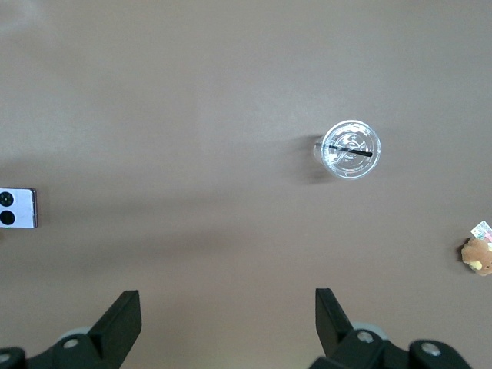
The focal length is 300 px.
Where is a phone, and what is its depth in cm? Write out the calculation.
Location: (17, 208)
Edges: (18, 187), (18, 227)
Size in pixels = 227 − 187 = 40 px
Actual size ≈ 8.5 cm
Distance from the camera = focal length × actual size ÷ size in pixels = 300 × 8.5 ÷ 40 = 63.8 cm
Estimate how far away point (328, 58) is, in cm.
60.3
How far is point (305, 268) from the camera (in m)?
0.66
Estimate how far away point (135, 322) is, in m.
0.15
